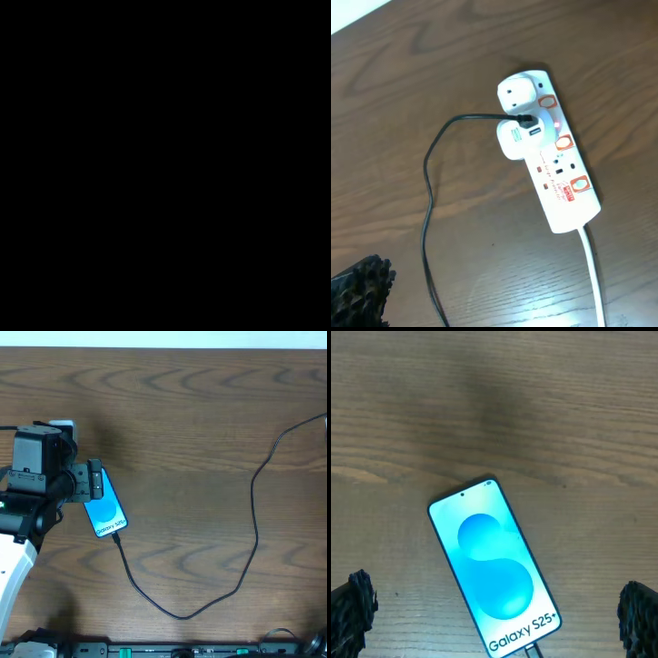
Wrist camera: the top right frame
Estimate the camera's range to the white adapter near (518, 137).
roughly 33.8 cm
What's the distance from my viewpoint to the spot at (455, 239)?
roughly 42.5 cm
How far away from the viewer does the spot at (483, 261) sit?
roughly 40.9 cm
So how far away from us is the spot at (433, 124) in this picture?
roughly 44.3 cm
